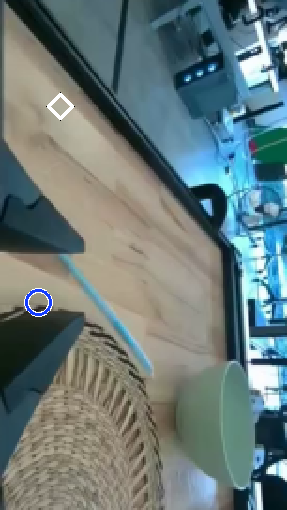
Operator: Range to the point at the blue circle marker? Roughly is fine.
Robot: About 0.27 metres
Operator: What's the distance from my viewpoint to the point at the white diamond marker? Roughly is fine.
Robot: About 0.34 metres
